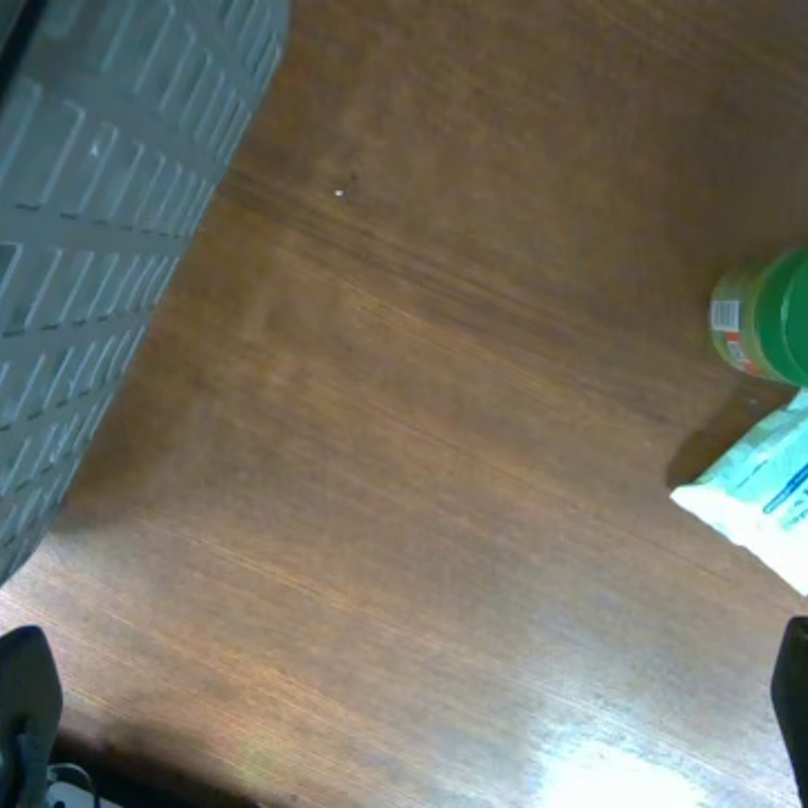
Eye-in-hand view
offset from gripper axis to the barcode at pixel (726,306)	right by 15.0 cm, down by 4.2 cm
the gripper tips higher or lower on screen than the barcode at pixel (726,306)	lower
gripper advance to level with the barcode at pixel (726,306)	27.6 cm
